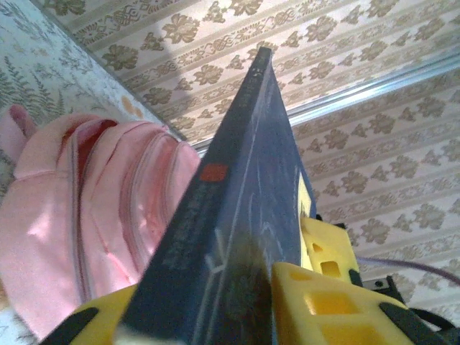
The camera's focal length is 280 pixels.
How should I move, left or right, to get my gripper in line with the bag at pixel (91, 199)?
left
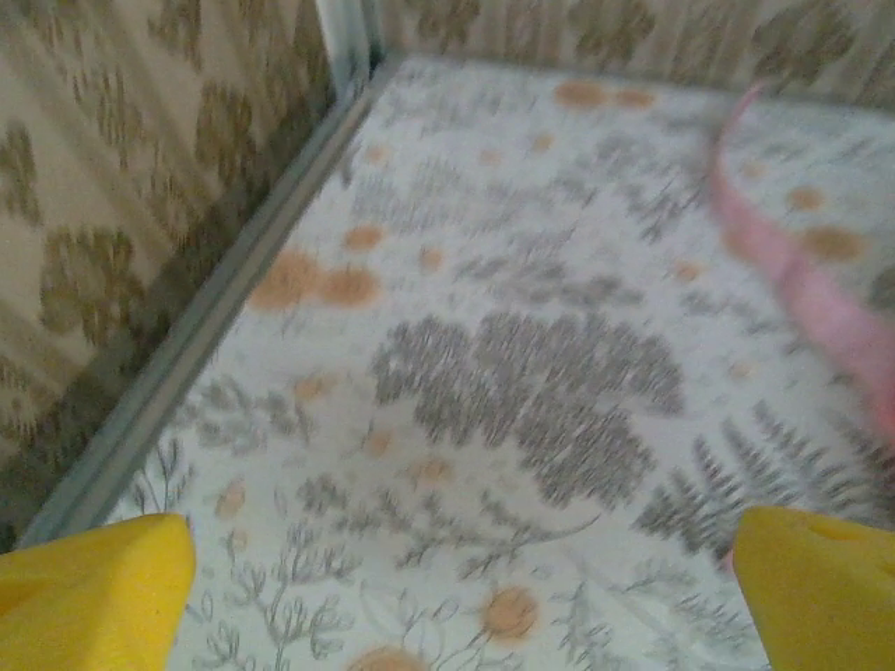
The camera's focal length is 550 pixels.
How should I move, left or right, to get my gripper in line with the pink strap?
right
